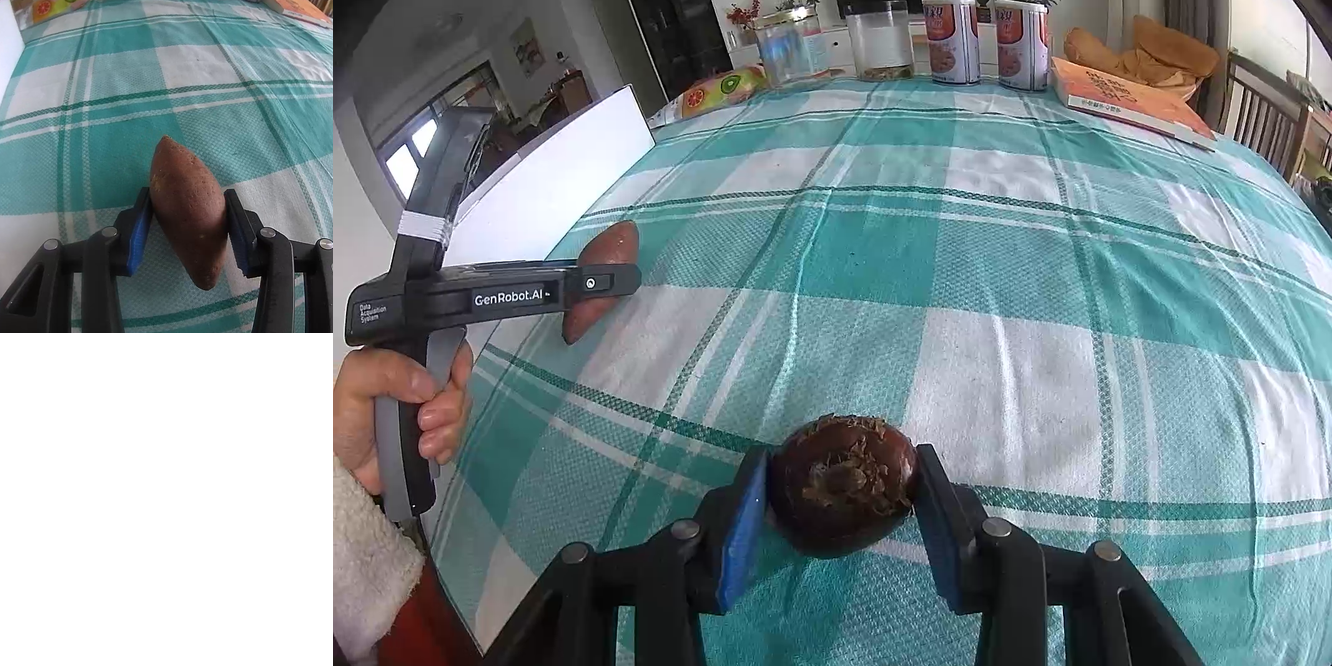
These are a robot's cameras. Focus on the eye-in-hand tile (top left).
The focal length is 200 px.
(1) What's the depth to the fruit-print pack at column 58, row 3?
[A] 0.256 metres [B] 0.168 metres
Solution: A
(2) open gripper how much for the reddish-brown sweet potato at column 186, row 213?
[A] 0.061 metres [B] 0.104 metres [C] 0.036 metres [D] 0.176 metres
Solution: C
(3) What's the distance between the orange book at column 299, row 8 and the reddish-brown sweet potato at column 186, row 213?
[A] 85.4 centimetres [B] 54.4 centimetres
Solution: B
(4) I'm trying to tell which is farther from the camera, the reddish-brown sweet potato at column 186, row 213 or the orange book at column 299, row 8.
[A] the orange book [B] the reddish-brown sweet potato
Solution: A
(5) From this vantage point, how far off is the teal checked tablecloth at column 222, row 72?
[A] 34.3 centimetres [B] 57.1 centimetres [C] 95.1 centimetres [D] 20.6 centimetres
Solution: D
